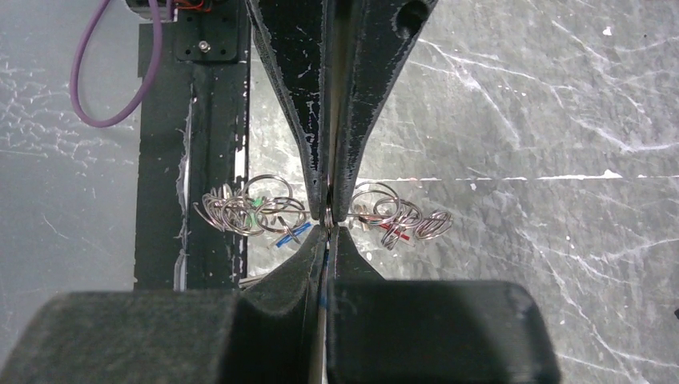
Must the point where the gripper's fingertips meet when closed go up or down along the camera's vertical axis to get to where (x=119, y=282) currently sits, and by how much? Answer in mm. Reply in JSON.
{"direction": "down", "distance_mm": 81}

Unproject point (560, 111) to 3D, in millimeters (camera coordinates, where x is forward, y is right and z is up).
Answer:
(408, 254, 93)

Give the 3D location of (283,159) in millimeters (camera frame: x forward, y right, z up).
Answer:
(394, -71, 35)

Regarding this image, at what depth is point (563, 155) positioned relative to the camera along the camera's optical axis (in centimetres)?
40.2

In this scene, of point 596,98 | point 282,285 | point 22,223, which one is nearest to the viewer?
point 282,285

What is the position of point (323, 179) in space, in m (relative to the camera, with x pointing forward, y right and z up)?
(0.118, -0.007, 0.004)

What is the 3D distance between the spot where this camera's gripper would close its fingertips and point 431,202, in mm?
264

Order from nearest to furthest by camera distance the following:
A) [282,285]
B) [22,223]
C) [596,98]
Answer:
[282,285]
[22,223]
[596,98]

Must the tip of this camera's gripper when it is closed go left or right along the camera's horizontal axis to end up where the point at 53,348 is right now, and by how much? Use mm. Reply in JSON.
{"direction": "left", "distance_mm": 20}

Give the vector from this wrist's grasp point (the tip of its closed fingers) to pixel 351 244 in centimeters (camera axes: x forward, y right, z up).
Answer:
(-3.1, 0.8, 0.0)

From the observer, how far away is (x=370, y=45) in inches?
3.39

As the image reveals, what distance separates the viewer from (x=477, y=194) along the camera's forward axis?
0.395 m

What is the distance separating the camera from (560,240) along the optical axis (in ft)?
1.283

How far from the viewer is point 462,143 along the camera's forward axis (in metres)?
0.401

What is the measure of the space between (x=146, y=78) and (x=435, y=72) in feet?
1.043

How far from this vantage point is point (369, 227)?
0.387 meters

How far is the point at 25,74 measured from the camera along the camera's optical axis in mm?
395

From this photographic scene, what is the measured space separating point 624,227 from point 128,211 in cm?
55.9

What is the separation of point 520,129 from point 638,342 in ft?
0.884

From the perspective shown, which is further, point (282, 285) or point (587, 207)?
point (587, 207)

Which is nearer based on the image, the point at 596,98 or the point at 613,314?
the point at 613,314

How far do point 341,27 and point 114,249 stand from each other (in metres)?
0.397

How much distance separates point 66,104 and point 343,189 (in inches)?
16.87

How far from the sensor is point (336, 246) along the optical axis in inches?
4.46

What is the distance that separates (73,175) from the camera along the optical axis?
1.256 ft

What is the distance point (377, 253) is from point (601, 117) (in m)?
0.312
